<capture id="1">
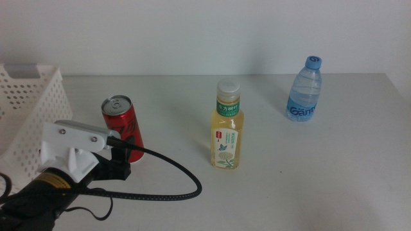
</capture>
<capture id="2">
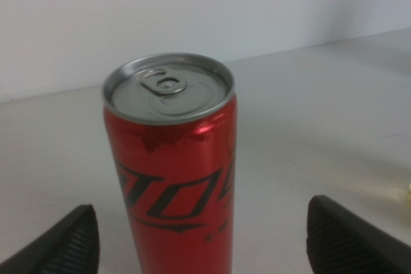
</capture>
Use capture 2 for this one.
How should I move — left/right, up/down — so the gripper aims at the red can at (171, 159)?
1.3 centimetres left; 1.5 centimetres up

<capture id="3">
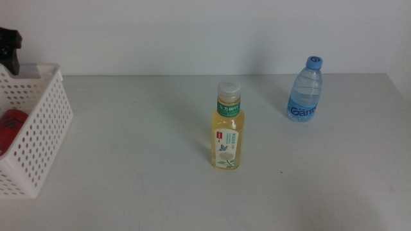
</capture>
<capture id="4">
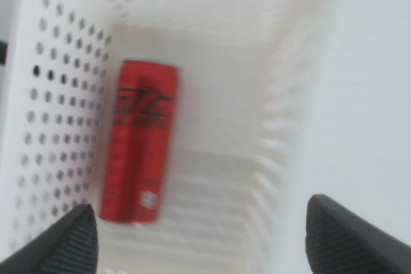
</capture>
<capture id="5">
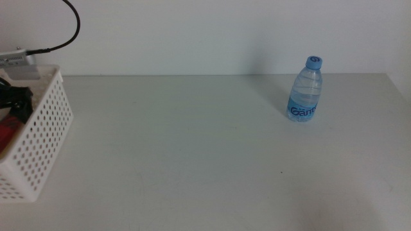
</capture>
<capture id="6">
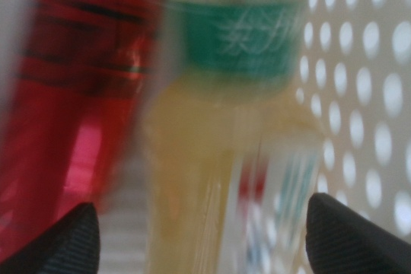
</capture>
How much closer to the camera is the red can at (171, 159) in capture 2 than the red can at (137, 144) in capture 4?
13.9 centimetres

